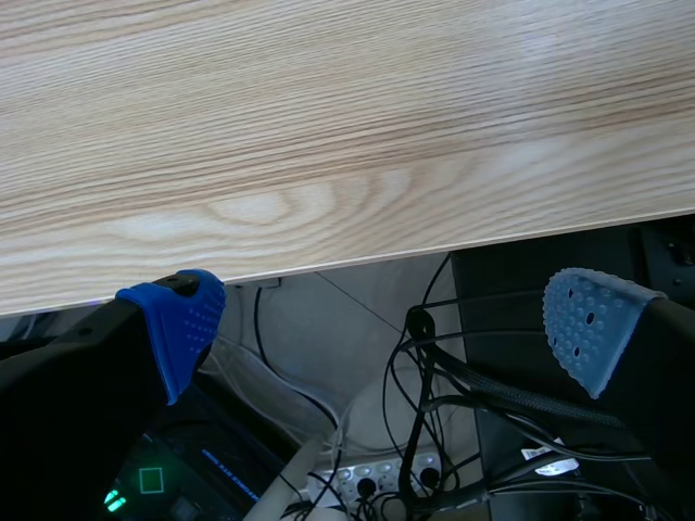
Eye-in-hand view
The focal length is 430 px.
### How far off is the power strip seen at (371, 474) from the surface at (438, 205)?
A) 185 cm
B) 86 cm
B) 86 cm

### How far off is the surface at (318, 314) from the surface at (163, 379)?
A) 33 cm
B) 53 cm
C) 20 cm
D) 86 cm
D) 86 cm

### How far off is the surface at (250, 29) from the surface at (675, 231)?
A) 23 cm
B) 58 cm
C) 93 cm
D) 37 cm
D) 37 cm

